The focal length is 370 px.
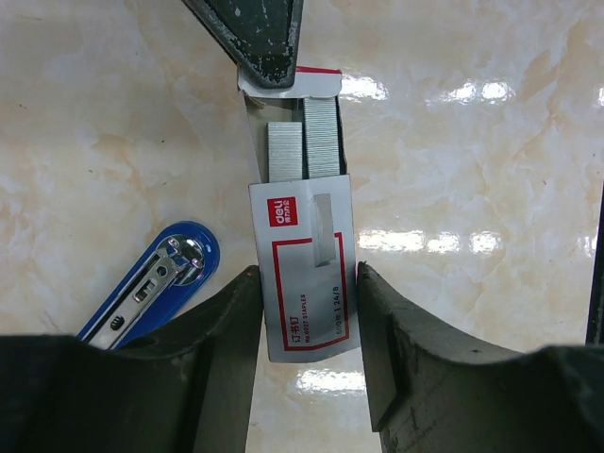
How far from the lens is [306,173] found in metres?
0.13

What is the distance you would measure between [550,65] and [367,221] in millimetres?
130

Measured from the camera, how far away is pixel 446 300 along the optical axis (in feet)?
0.69

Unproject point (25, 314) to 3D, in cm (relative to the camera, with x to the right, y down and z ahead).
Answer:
(-16.8, 5.2, 21.7)

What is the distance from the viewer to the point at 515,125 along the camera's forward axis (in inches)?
7.94

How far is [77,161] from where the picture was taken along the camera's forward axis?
0.21 metres

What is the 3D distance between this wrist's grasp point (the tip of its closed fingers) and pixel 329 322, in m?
0.02

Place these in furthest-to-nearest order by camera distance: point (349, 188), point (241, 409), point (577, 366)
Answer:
point (349, 188), point (241, 409), point (577, 366)

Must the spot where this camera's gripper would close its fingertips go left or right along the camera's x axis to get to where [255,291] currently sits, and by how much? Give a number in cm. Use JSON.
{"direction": "left", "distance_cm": 1.9}

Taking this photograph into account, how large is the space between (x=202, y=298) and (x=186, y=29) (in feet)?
0.49

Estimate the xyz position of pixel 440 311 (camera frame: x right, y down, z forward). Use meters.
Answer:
(0.077, 0.049, 0.212)

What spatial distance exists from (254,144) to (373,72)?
0.10 metres

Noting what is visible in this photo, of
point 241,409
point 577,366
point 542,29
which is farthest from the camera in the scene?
point 542,29

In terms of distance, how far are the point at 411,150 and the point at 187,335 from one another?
0.539ft

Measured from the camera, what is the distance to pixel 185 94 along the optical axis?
0.20 metres

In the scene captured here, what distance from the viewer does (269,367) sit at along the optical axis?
0.713 feet

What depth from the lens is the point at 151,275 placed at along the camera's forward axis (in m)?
0.18

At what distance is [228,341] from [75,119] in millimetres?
184

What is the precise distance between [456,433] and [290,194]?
89mm

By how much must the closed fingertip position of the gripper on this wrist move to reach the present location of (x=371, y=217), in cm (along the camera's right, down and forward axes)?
(3.5, -2.5, 5.9)

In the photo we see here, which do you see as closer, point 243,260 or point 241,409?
point 241,409

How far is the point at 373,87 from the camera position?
0.661ft

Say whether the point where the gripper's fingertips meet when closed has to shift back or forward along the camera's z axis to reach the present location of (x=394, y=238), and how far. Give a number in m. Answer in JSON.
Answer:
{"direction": "forward", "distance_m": 0.060}

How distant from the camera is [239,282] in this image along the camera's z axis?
12.2cm

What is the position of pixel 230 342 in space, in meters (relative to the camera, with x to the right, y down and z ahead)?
(-0.019, 0.029, 0.093)

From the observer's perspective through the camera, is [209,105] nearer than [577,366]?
No

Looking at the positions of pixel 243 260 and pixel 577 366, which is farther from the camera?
pixel 243 260
